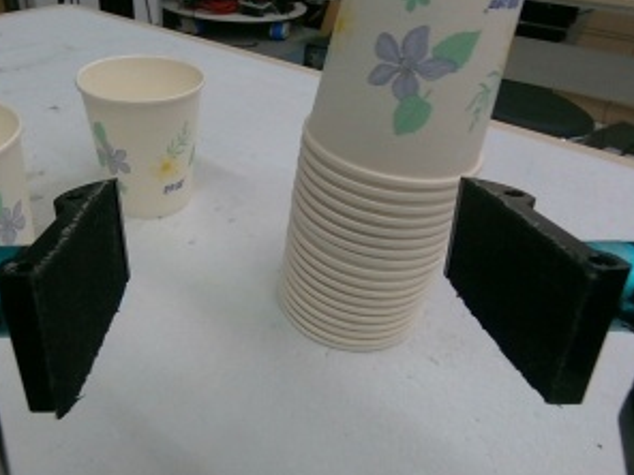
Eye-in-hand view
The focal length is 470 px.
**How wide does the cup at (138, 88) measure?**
5.7cm

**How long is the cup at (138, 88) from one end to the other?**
9.9cm

